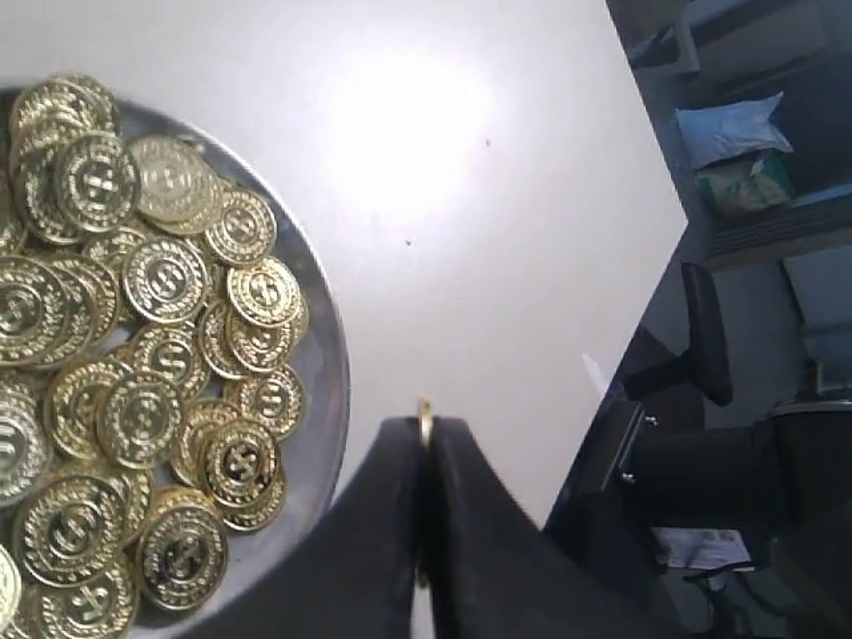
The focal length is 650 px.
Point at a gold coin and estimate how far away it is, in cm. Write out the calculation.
Pixel: (140, 413)
Edge pixels: (126, 467), (151, 373)
Apparent span = sqrt((151 - 126)**2 + (467 - 373)**2) = 97 px
True span ~ 3.2 cm
Depth = focal length * true span / apparent span = 650 * 3.2 / 97 = 21.4 cm
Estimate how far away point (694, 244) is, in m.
2.78
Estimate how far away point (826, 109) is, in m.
2.53
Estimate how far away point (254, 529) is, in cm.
25.3
